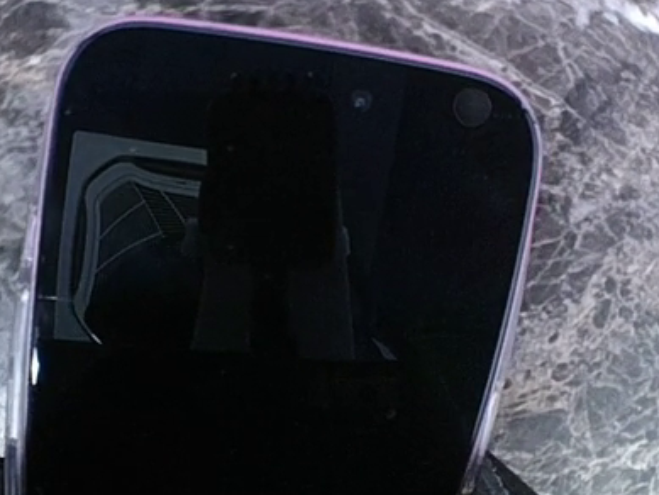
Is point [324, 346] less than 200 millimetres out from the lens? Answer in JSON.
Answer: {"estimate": true}
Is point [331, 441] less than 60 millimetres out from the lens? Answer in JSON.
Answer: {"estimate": false}
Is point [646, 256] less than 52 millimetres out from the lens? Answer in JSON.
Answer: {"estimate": false}
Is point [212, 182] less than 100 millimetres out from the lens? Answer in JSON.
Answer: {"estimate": true}
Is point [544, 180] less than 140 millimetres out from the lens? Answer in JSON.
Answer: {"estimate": true}
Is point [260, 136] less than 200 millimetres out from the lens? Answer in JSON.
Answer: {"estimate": true}
